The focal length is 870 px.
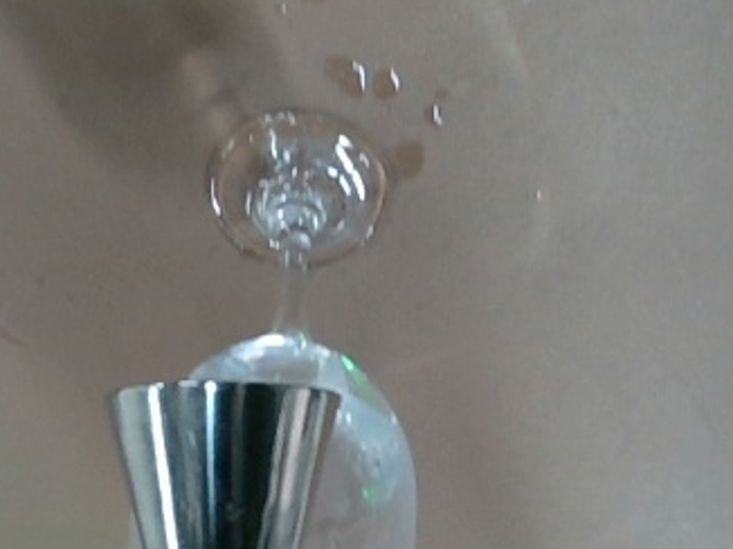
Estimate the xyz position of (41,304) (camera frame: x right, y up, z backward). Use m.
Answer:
(-0.144, -0.013, -0.375)

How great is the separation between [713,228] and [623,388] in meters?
0.10

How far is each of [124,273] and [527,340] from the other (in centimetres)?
17.9

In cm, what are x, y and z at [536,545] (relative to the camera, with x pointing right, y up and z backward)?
(9.9, -15.9, -50.8)

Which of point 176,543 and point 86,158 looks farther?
point 86,158

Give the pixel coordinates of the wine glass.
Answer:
[329, 475]

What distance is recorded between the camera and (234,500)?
0.428ft

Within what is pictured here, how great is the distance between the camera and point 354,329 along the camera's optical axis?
0.39m

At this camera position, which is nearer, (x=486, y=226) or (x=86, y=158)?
(x=86, y=158)

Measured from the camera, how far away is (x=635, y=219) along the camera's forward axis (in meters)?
0.35

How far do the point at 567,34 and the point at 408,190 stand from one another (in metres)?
0.08

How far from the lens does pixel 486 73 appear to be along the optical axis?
0.31 metres

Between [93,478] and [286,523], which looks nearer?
[286,523]

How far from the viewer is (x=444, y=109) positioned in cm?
32.0

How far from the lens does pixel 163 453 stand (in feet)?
0.43

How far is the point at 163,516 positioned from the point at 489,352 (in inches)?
11.11

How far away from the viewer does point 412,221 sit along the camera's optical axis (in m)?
0.35

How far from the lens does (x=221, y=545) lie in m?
0.13
